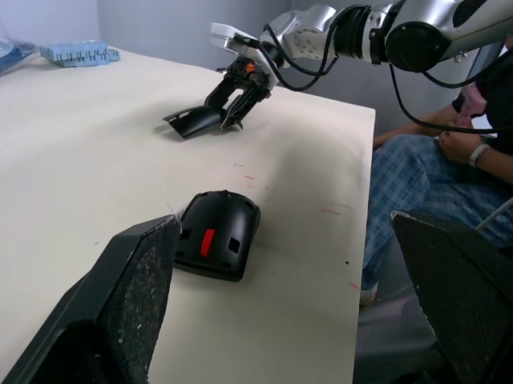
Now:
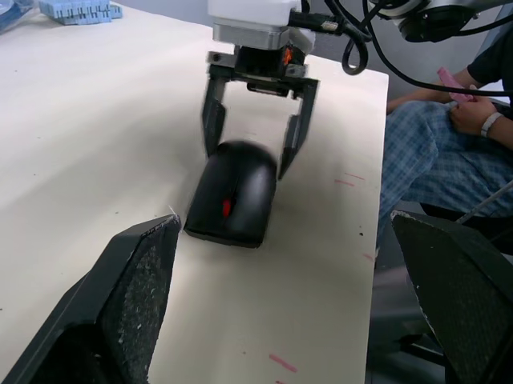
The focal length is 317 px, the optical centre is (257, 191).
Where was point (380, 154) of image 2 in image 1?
[367, 183]
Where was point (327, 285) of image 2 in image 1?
[310, 316]
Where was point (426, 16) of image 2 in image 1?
moved
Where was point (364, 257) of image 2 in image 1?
[349, 286]
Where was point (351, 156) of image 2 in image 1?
[337, 186]
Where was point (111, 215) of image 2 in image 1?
[89, 246]
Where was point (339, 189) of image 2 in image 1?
[325, 218]
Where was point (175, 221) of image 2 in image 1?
on the gripper
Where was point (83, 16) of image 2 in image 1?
[82, 59]
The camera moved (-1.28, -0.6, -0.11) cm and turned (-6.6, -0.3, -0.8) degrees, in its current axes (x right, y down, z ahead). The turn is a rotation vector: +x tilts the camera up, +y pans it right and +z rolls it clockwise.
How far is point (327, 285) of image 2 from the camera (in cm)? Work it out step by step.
Match in image 1: (310, 316)
Lens distortion: small
Corrected for the turn = (310, 316) rotated by (6.6, 0.3, 0.8) degrees = (308, 276)
Disparity in x = 308 - 327 = -19 px
Pixels from centre = 308 - 257 = 51 px
Depth = (focal length · move right - pixels from centre · move ahead) / disparity = (317 · (-1.28) - 51 · (-0.11)) / (-19) = (-405.76 - (-5.61)) / (-19) = -400.15 / (-19) = 21.1 cm
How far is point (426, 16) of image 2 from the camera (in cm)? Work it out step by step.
Match in image 1: it moved, so can't triangulate
Depth ≈ 29.6 cm
